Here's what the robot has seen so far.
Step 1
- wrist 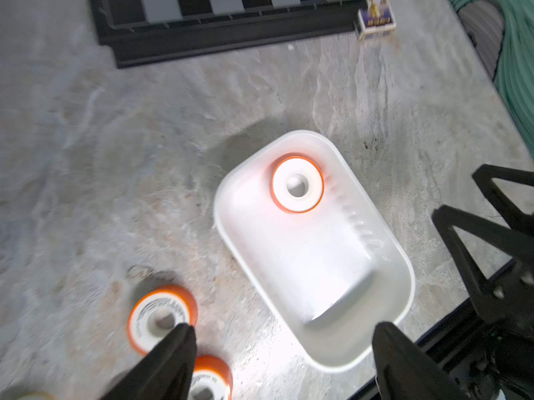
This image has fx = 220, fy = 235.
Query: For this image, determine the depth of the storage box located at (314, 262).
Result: 309mm
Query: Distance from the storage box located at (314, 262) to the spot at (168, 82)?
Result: 318mm
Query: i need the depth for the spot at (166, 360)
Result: 75mm
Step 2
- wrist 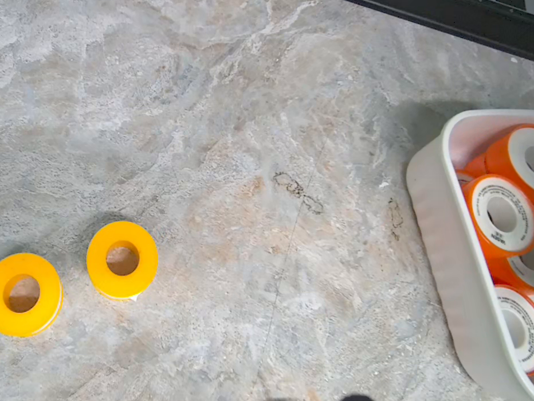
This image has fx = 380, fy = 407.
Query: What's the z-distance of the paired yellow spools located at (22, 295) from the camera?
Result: 279mm
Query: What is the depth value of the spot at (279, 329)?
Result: 354mm
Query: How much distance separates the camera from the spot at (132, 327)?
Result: 308mm
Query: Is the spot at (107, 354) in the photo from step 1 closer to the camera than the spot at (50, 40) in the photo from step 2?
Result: yes
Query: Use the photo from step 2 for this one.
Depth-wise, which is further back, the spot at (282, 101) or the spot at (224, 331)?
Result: the spot at (282, 101)
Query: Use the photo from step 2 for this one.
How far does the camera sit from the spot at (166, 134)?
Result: 373mm
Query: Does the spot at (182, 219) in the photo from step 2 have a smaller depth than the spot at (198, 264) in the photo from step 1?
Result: no
